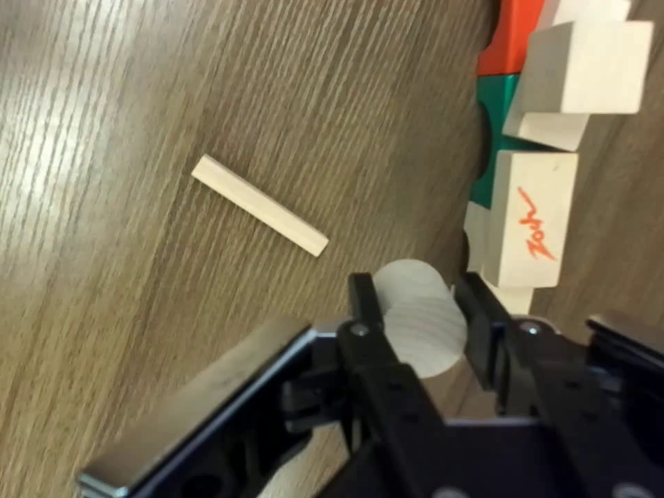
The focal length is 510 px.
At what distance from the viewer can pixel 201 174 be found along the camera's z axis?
0.755 ft

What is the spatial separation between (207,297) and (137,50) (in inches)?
4.70

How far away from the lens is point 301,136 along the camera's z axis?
9.64 inches

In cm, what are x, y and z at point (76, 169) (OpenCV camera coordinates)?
(-11.6, -3.6, 23.3)

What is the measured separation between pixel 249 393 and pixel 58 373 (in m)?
0.202

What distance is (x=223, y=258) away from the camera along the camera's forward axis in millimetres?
255

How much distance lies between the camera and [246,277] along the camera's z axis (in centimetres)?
26.0

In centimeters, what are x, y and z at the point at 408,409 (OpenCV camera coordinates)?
(1.3, 2.8, 8.8)

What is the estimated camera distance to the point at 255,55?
0.760 ft

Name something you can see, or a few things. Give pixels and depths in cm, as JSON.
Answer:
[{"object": "thin tan bar block", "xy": [259, 205], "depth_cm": 23.4}, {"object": "stacked blocks", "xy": [532, 218], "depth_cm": 21.8}, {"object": "cylindrical block", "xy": [425, 336], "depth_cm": 15.9}]

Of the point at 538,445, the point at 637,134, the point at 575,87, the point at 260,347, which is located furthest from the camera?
the point at 637,134

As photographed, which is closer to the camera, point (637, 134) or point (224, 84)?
point (224, 84)

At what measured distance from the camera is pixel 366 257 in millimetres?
267

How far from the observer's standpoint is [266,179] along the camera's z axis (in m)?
0.248

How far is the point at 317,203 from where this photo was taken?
0.255 m

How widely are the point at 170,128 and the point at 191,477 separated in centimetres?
18.3

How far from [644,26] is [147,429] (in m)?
0.193

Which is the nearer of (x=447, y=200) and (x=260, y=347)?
(x=260, y=347)
